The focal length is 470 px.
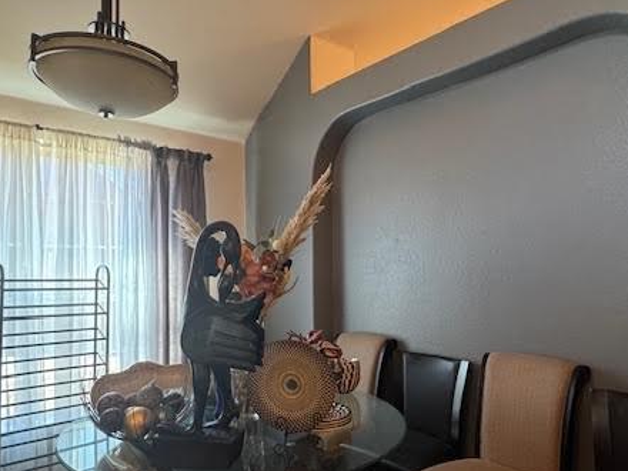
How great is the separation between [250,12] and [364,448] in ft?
7.59

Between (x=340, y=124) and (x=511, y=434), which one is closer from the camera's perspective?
(x=511, y=434)

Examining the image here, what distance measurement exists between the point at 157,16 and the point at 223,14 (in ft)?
1.14

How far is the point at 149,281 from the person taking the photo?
10.6 ft

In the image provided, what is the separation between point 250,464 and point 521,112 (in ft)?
6.47

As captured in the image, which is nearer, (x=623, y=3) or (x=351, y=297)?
(x=623, y=3)

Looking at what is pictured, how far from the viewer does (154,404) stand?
158cm

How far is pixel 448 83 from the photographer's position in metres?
2.55

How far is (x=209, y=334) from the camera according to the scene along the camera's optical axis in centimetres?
149

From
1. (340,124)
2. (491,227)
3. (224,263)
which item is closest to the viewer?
(224,263)

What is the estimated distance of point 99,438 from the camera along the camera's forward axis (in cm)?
170

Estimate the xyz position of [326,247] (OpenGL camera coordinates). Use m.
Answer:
(0.08, -0.09, -3.19)

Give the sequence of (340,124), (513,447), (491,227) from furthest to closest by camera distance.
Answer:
1. (340,124)
2. (491,227)
3. (513,447)

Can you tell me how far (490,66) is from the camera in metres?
2.34

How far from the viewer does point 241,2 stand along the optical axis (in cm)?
259

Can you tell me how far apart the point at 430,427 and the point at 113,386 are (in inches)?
62.5

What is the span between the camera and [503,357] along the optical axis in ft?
7.10

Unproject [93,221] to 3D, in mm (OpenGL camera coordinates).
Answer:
(-1424, 83, -3031)

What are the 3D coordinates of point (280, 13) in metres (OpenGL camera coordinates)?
(-0.19, 1.24, -2.72)

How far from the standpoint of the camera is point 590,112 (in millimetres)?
2077

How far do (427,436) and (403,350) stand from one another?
0.53m

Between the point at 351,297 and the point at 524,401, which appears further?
the point at 351,297

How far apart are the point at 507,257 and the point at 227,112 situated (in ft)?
7.18
